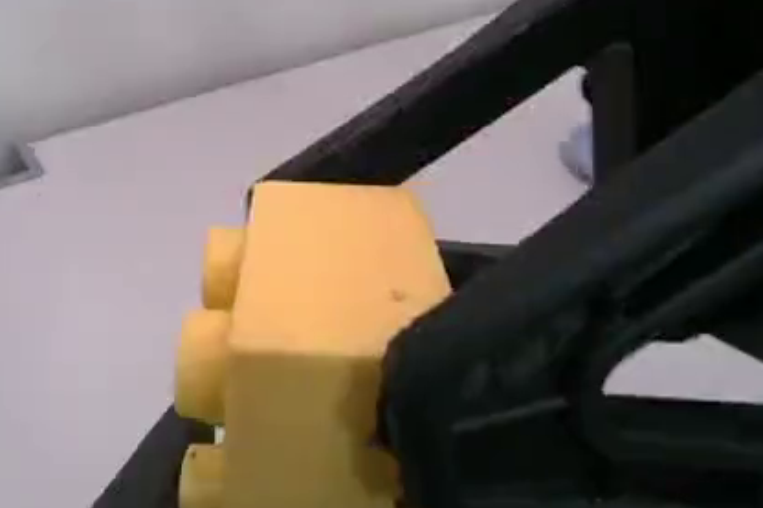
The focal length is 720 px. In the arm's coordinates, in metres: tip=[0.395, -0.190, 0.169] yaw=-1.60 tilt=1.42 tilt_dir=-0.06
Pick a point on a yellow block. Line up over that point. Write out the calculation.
Yellow block: at (331, 323)
Spot straight below the gripper: (303, 422)
Error right in the image ~ -0.003 m
Error up in the image ~ -0.018 m (measured in the arm's xy plane; from this camera angle, the point appears above the landing spot)
Image right, in the arm's axes = (cos(yaw), sin(yaw)) = (cos(-1.60), sin(-1.60)) = (-0.029, -1.000)
Image up, in the arm's axes = (-sin(yaw), cos(yaw)) = (1.000, -0.029)
Move = error right * image right + error up * image up = -0.003 * (-0.029, -1.000) + (-0.018) * (1.000, -0.029) = (-0.018, 0.004) m
Goal = tip + move = (0.395, -0.190) + (-0.018, 0.004) = (0.377, -0.186) m
Length of the move = sqrt((-0.018)**2 + 0.004**2) = 0.018 m
Lined up to begin with (within 0.02 m)? 0.018 < 0.02, so yes
